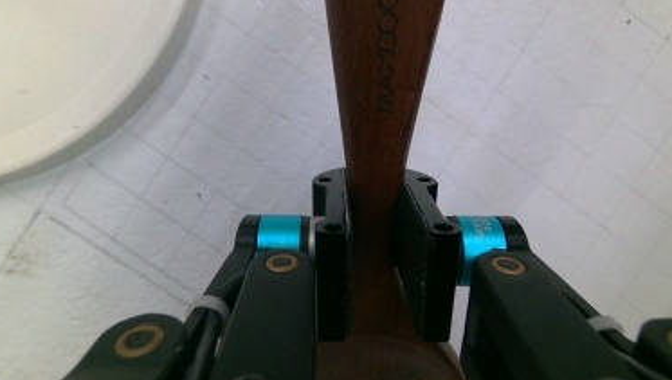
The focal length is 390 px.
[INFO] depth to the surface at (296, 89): 6.1 inches.
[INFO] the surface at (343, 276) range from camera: 3.0 inches.
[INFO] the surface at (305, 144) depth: 6.2 inches.
